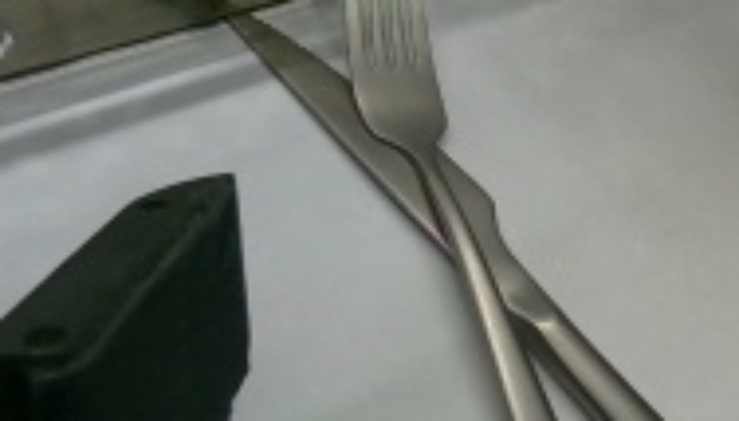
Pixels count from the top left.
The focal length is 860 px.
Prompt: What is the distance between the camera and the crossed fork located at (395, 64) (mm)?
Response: about 230 mm

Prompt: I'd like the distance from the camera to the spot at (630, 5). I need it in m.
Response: about 0.271 m

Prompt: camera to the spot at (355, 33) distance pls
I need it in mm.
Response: about 230 mm

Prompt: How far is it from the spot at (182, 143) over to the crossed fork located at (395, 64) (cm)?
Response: about 6.0 cm

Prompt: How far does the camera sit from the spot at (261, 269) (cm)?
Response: about 19.2 cm

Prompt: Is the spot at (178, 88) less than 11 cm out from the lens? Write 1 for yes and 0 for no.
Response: 0

